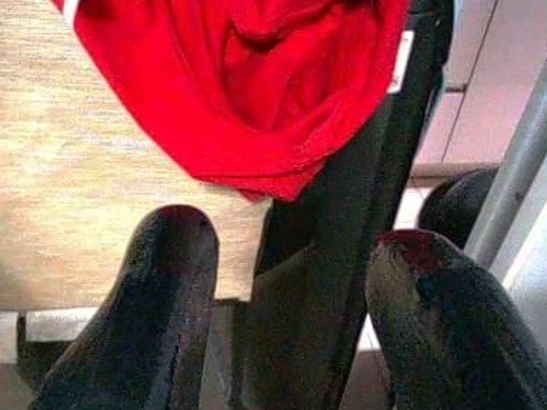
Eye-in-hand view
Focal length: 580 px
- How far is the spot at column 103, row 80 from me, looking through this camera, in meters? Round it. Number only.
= 0.35
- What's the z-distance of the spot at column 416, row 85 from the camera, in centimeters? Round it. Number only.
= 39
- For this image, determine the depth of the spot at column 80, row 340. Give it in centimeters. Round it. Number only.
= 7
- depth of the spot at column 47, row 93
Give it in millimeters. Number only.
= 347
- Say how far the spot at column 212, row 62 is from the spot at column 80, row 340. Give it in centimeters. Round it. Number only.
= 28
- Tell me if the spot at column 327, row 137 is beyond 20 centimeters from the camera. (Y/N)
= Y.
